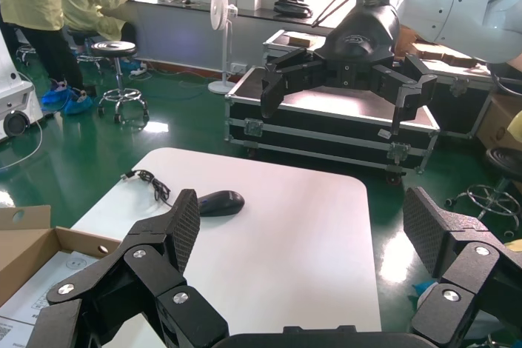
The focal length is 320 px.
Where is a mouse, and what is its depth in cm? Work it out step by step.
Position in the image: (220, 203)
Endpoints: (220, 191), (222, 215)
Span in pixels = sqrt((222 - 220)^2 + (215 - 191)^2) = 24 px
Actual span: about 5.1 cm
Distance = focal length * actual span / span in pixels = 320 * 5.1 / 24 = 68.0 cm
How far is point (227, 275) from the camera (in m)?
0.540
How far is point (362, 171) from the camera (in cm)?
215.3
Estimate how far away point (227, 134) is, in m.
1.940
